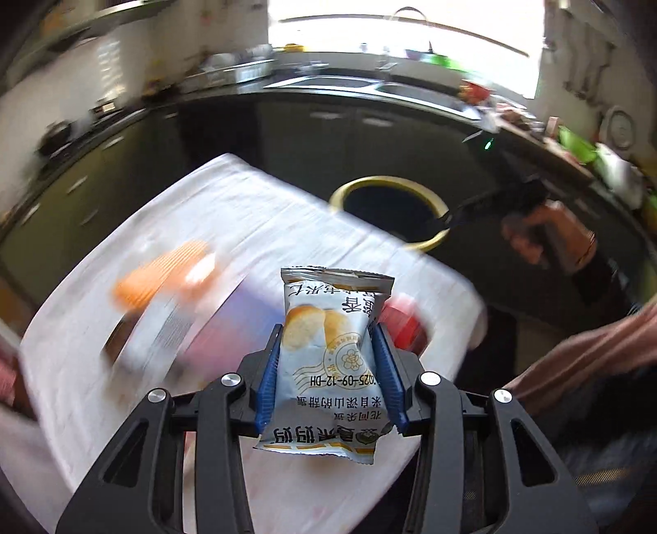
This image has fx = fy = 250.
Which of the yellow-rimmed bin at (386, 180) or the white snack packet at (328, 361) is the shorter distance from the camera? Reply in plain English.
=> Comparing the yellow-rimmed bin at (386, 180) with the white snack packet at (328, 361), the nearer to the camera is the white snack packet.
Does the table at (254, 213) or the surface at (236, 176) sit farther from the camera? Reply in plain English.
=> Looking at the table at (254, 213) and the surface at (236, 176), the one further back is the surface at (236, 176).
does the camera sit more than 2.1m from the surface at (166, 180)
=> No
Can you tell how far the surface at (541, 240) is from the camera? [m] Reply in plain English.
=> The distance from the camera to the surface at (541, 240) is 0.236m.
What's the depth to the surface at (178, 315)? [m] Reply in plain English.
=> The depth of the surface at (178, 315) is 0.188m.
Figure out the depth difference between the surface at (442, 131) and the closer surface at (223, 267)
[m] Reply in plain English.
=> The difference in camera distance, the surface at (442, 131) minus the surface at (223, 267), is 0.300m.
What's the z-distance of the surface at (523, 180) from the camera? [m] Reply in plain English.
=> Relative to the camera, the surface at (523, 180) sits at a depth of 0.219m.
